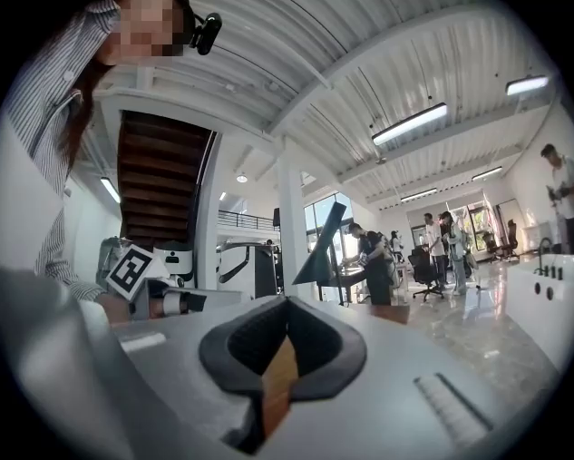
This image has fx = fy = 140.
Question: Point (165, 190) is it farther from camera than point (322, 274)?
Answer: Yep.

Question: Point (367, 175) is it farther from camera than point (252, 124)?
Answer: Yep.

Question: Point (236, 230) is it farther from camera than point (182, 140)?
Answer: Yep.

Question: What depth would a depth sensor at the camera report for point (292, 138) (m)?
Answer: 1.94 m.

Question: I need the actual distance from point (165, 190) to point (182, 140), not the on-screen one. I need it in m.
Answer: 0.86 m.

